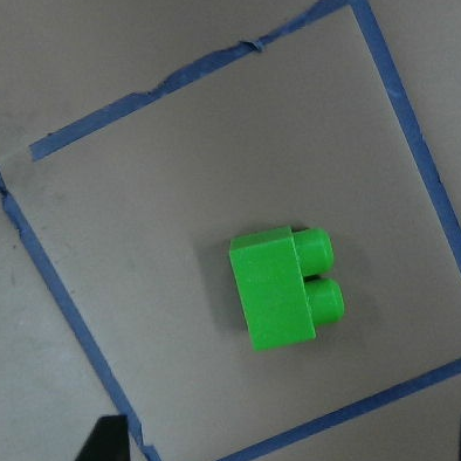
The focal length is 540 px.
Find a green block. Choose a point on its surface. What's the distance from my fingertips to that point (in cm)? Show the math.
Where the fingertips would meet: pixel (291, 425), depth ≈ 16.0 cm
Green block: pixel (279, 288), depth ≈ 31.0 cm
Ahead = object depth - fingertip depth = 31.0 - 16.0 = 15.0 cm
Right of the fingertips ≈ 0.4 cm
Down from the fingertips ≈ -2.4 cm
Straight-line distance = √(ahead² + right² + down²) = √(15.0² + 0.4² + (-2.4)²) = 15.2 cm
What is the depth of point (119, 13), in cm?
30.9
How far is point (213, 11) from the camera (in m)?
0.308
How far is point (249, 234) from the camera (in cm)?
33.6
